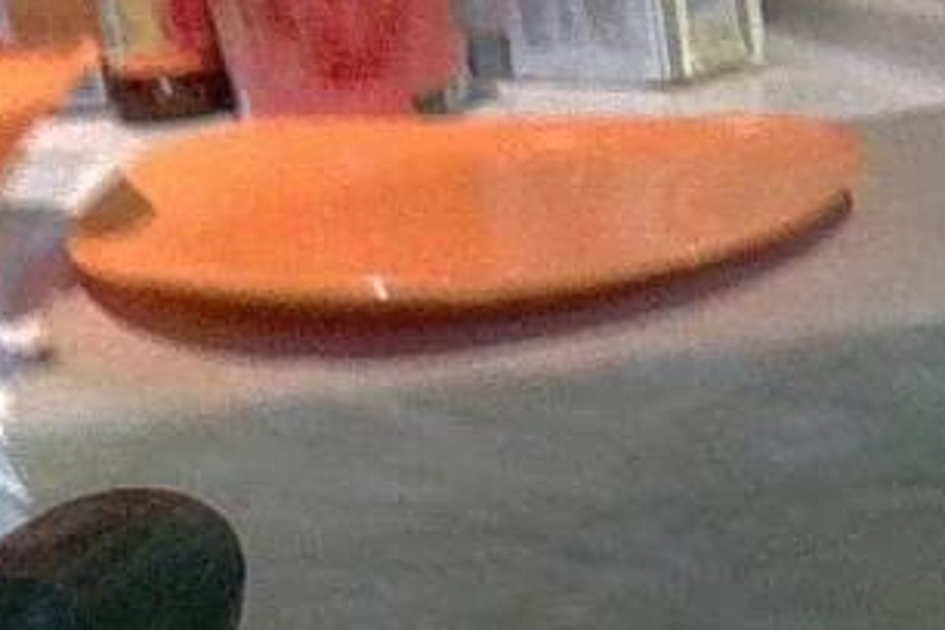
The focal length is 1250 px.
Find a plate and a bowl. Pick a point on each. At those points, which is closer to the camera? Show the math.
Plate: pixel (755, 186), depth ≈ 36.2 cm
Bowl: pixel (335, 16), depth ≈ 51.4 cm
Depths: 36.2 < 51.4
Closer to the camera: plate
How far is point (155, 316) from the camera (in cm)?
31.1
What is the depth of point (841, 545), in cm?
30.9
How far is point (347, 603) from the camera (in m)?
0.29
